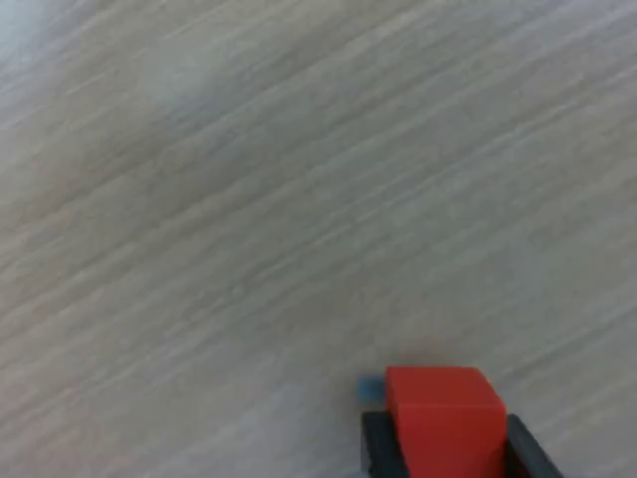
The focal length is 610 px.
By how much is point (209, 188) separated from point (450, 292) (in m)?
0.07

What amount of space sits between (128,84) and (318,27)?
5.2cm

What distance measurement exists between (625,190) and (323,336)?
9.5 centimetres

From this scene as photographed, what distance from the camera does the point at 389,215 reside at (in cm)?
17.0

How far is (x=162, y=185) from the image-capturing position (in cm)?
16.5

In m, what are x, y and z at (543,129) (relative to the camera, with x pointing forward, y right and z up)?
(0.169, 0.062, 0.031)

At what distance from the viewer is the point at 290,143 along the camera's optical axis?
16.5cm

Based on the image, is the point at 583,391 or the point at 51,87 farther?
the point at 583,391

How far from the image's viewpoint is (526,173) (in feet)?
0.56

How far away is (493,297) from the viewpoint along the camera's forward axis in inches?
6.95

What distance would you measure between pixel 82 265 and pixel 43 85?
0.158 feet

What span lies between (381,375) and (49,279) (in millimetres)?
97

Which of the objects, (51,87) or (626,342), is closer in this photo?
(51,87)

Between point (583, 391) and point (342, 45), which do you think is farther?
point (583, 391)

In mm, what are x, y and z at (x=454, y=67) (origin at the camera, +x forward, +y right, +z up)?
(164, 37, 47)

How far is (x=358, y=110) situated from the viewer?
165mm

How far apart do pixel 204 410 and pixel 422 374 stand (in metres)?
0.07

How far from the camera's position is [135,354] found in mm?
174

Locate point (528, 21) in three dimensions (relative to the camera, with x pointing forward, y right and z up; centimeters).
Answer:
(16.3, 5.6, 5.8)

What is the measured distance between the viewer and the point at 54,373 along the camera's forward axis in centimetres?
17.3

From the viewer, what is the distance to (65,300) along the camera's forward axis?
170 mm
